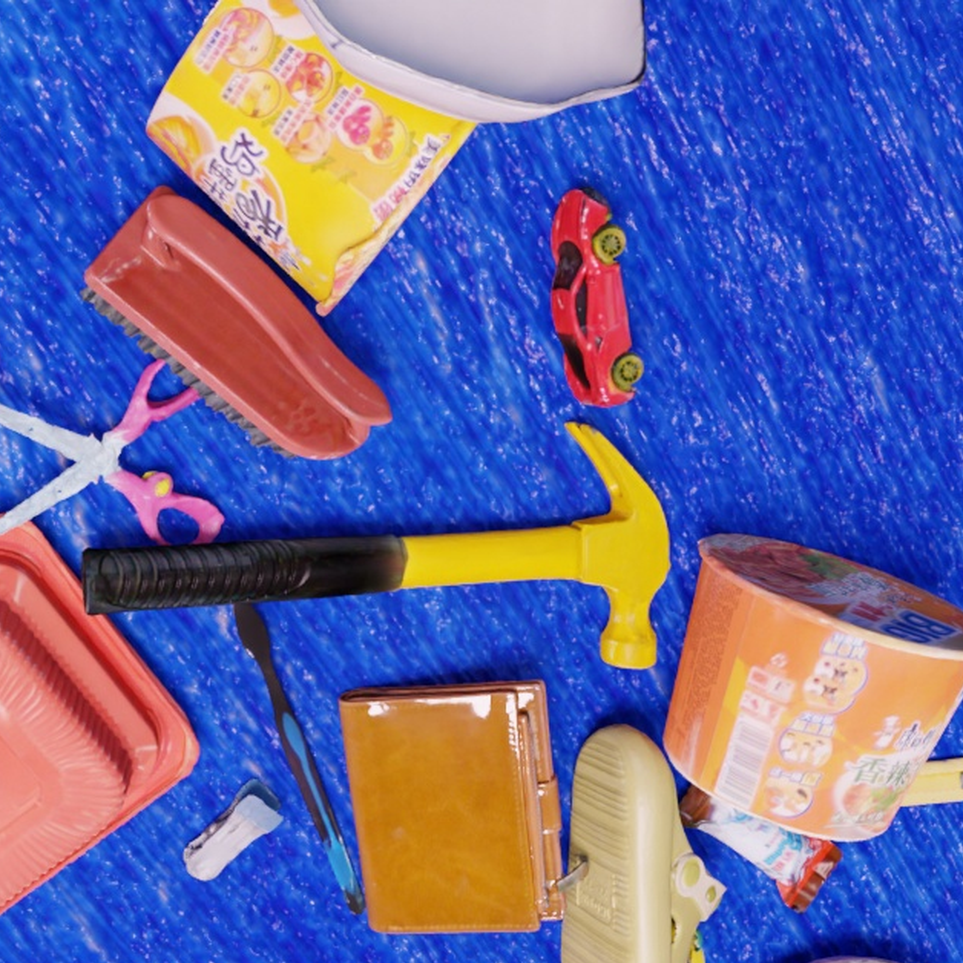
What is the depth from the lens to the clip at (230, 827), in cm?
71.5
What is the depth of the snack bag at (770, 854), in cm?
78.9
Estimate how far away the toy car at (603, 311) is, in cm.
68.9
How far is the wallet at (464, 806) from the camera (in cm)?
71.9
